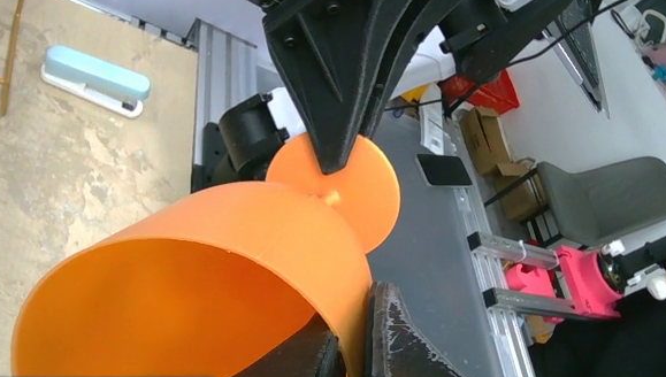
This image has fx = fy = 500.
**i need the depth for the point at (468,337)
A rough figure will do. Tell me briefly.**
The point at (468,337) sits 75 centimeters from the camera.

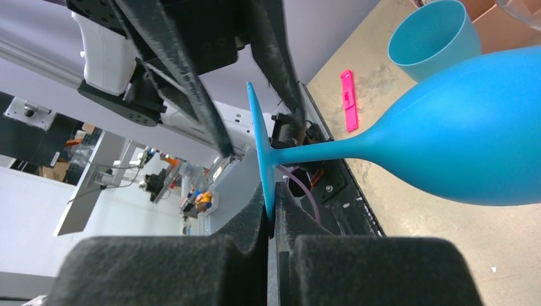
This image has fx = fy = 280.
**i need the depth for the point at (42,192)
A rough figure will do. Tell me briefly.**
The point at (42,192) sits 241 centimeters from the camera.

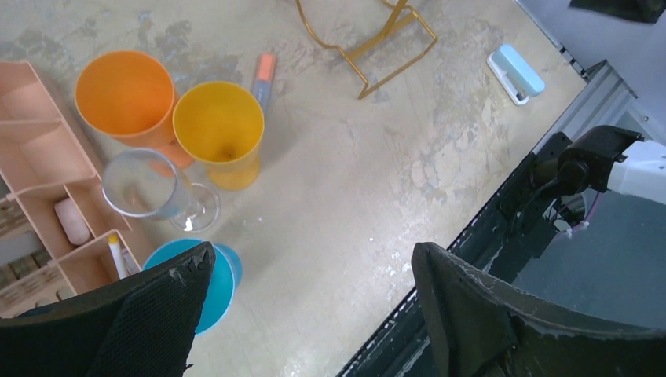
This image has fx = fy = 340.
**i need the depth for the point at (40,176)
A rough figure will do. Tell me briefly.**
The point at (40,176) sits 40 centimeters from the camera.

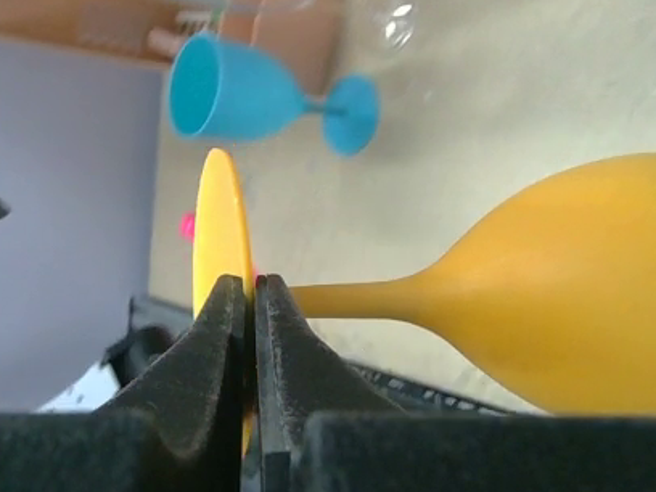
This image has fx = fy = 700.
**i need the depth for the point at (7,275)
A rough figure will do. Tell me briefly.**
The point at (7,275) sits 85 centimeters from the camera.

